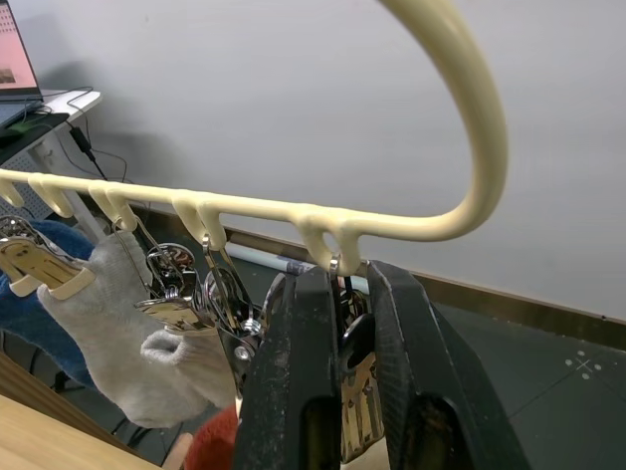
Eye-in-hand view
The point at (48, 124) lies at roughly 35.2 in from the camera.
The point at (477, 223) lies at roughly 3.1 in from the camera.
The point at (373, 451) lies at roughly 3.9 in from the camera.
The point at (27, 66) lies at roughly 37.5 in from the camera.
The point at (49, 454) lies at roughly 10.7 in from the camera.
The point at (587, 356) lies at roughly 37.1 in from the camera.
